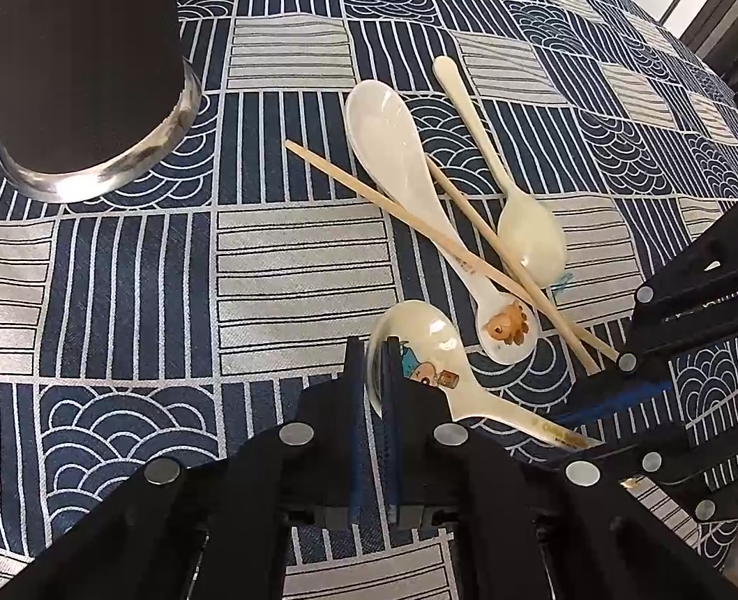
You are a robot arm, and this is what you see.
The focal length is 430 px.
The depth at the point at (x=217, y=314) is 16 cm.
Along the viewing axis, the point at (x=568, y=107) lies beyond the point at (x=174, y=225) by 8 cm.
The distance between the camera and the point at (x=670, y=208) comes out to 24 cm.
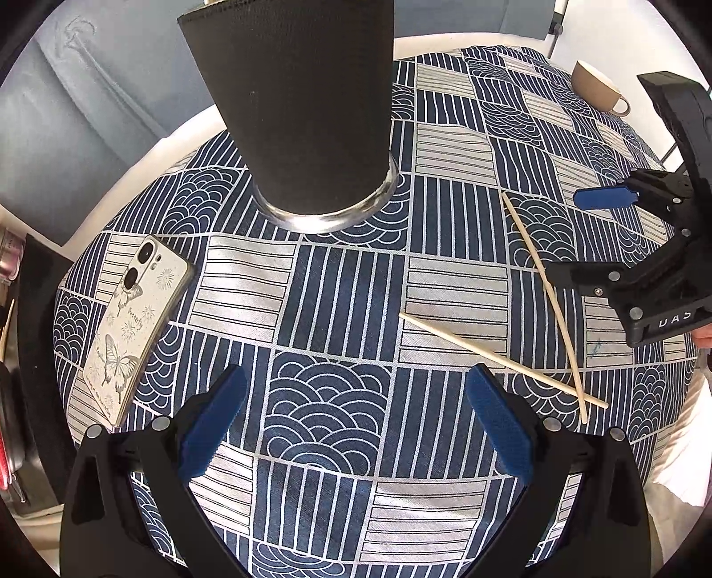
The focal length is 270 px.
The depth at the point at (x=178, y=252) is 19 cm.
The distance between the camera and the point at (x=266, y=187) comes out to 17 cm.
